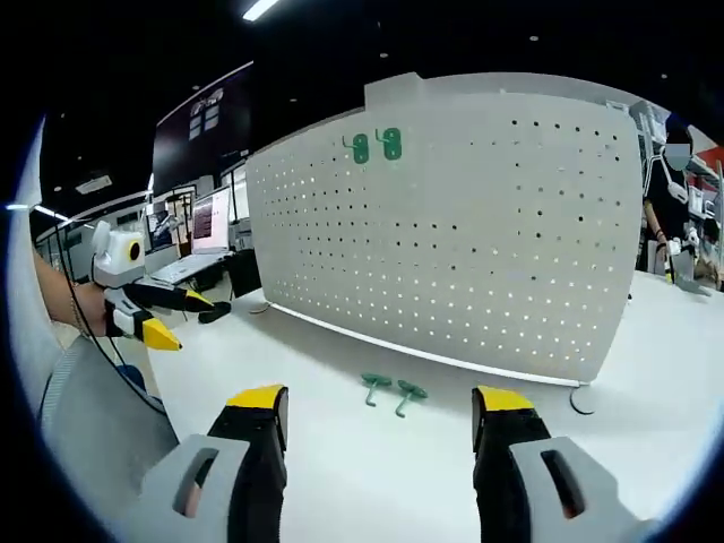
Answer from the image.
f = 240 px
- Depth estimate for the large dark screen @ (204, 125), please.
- I'd say 530 millimeters.
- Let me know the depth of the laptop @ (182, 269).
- 612 millimeters, roughly.
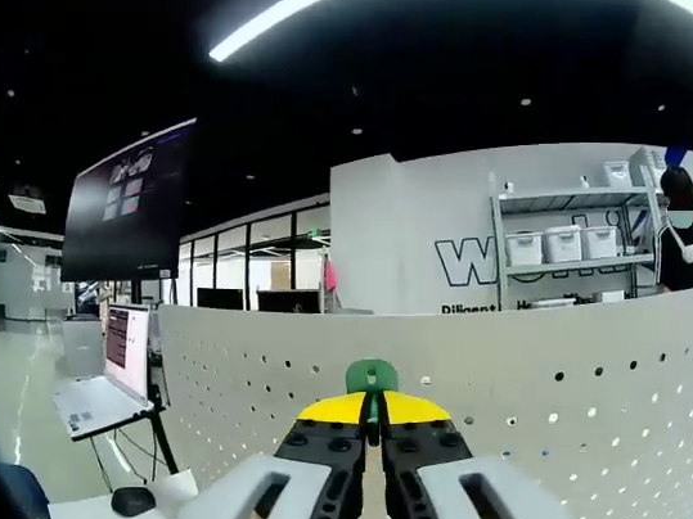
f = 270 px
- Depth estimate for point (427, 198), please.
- I'd say 2628 millimeters.
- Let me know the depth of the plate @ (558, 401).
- 100 millimeters, roughly.
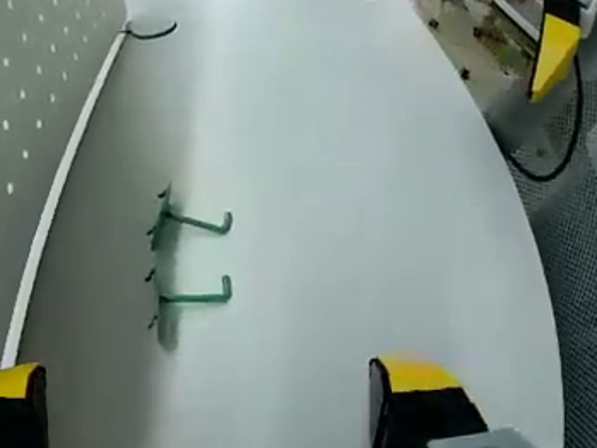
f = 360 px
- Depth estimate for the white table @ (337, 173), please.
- I'd say 246 millimeters.
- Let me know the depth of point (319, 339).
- 189 millimeters, roughly.
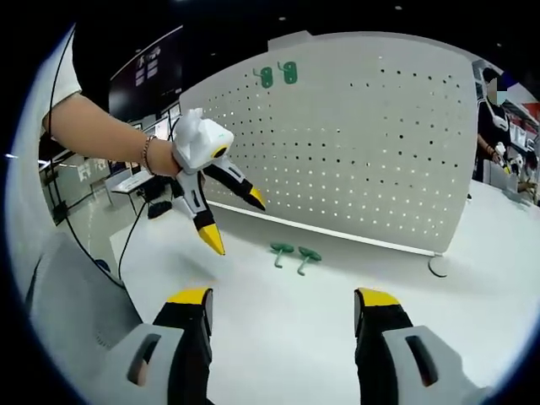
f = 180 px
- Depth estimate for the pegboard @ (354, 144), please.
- I'd say 256 millimeters.
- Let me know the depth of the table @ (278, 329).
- 187 millimeters, roughly.
